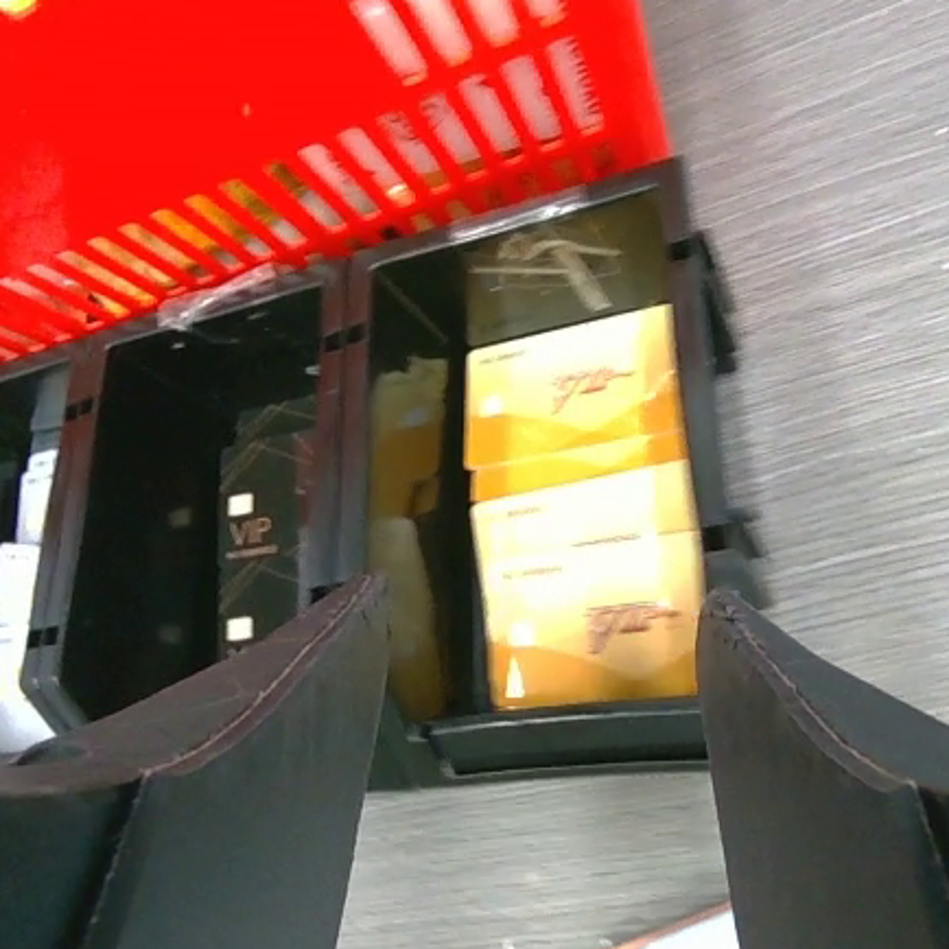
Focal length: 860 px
**Is the separation between the gold credit card @ (591, 383) and the tool tip below 90 millimetres?
Options: No | Yes**
No

